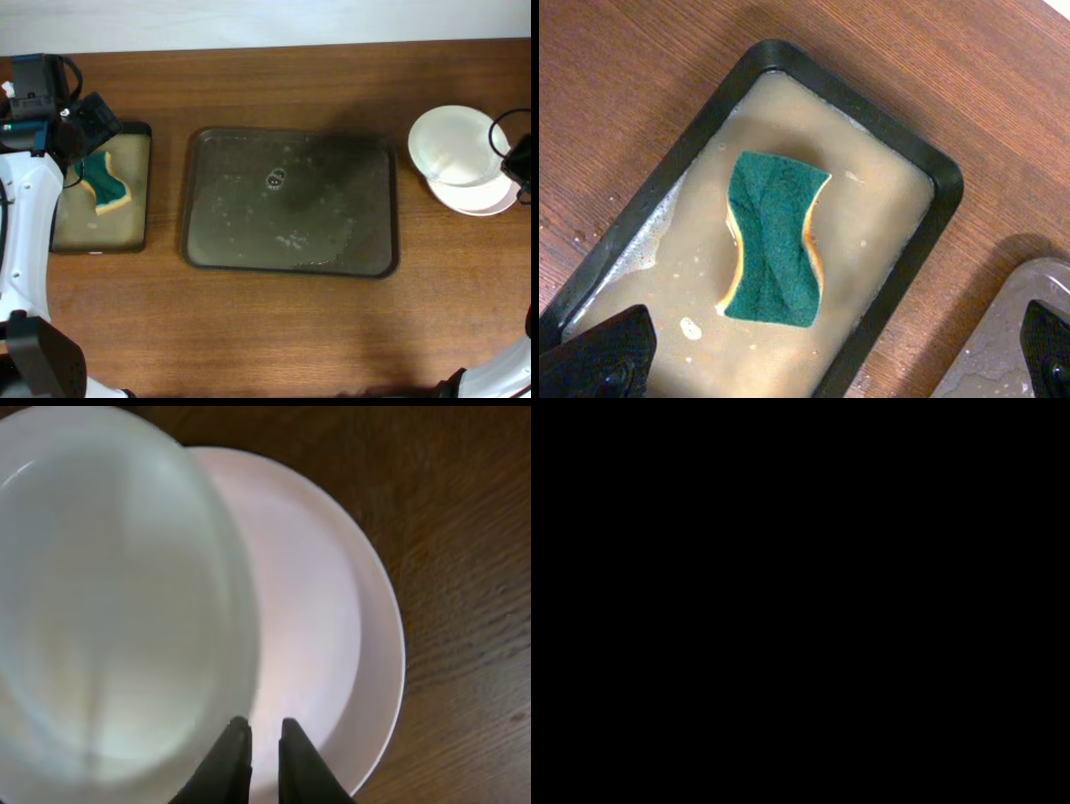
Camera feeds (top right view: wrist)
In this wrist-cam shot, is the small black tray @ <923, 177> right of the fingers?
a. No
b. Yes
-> b. Yes
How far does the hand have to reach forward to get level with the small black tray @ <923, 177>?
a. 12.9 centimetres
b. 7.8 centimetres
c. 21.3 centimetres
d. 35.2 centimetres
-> c. 21.3 centimetres
